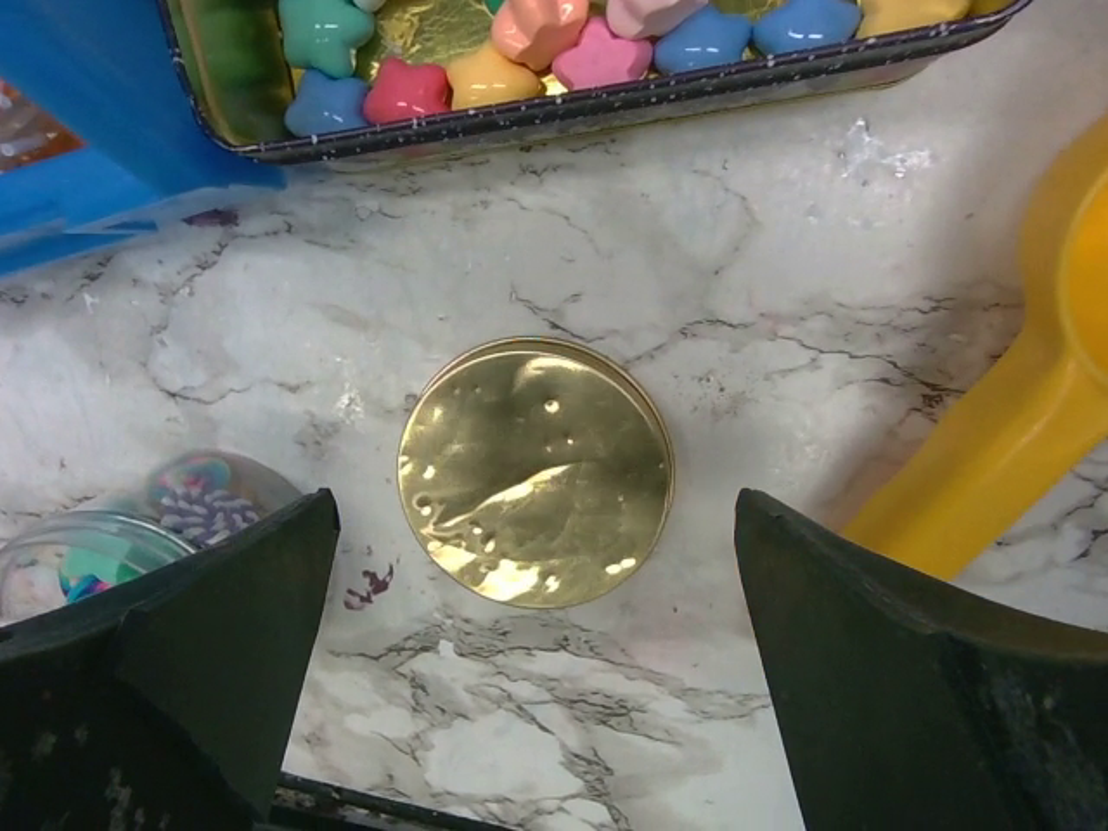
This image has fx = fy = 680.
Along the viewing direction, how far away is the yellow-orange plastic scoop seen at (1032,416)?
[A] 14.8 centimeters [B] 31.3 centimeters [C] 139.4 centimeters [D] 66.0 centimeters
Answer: A
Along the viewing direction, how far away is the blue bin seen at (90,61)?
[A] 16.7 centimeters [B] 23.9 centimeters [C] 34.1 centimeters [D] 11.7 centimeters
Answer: D
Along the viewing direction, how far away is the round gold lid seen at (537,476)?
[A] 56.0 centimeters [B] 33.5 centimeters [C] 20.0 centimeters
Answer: C
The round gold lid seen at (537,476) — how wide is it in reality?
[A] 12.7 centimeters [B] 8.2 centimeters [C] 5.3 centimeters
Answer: B
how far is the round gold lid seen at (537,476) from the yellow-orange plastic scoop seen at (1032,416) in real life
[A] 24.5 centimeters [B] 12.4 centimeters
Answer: B
